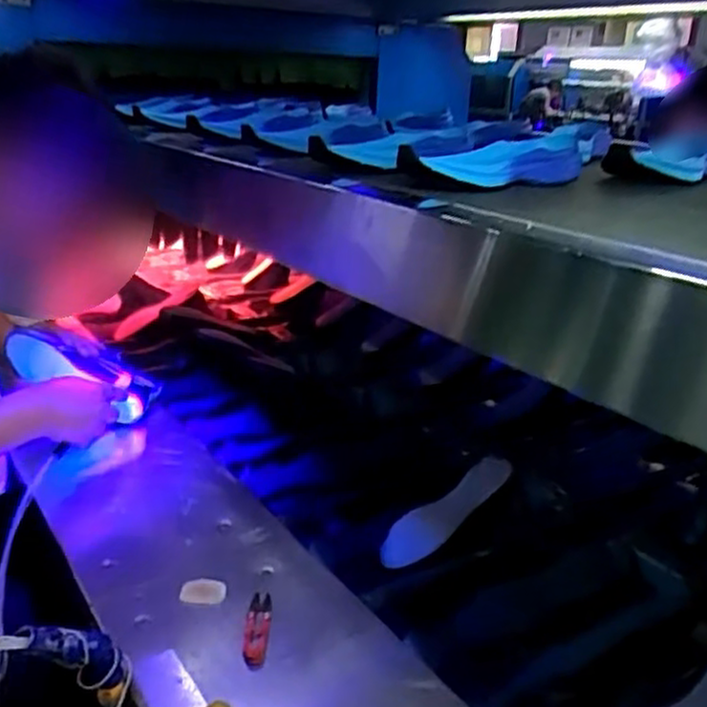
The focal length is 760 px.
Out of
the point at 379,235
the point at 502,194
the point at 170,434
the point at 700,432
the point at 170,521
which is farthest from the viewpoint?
the point at 170,434

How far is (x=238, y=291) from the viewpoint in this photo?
213.3 cm

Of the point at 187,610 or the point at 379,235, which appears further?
the point at 187,610

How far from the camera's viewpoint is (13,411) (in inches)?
36.16

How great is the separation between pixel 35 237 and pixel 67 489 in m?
0.359

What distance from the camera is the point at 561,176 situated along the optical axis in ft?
2.657

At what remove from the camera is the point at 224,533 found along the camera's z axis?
0.932m

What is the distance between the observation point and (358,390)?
1430 millimetres

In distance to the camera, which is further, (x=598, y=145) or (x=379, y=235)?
(x=598, y=145)

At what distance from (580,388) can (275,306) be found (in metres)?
1.540

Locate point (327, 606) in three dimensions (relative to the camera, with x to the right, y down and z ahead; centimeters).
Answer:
(-2.8, 27.2, 81.3)

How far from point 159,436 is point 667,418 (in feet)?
2.968

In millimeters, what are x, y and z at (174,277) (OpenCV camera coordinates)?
(-520, -221, 2198)

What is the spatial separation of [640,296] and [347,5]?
1414mm

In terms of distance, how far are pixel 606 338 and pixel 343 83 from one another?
1.656 metres

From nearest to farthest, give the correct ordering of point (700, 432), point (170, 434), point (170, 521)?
point (700, 432)
point (170, 521)
point (170, 434)

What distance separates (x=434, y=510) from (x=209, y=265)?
136.0 cm

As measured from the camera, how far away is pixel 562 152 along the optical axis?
2.627 ft

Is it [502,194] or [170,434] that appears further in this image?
[170,434]

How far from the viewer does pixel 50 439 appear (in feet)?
3.373

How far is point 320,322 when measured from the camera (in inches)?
70.65

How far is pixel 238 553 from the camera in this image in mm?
884

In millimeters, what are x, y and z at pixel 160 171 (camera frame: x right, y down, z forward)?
(-268, -254, 1055)
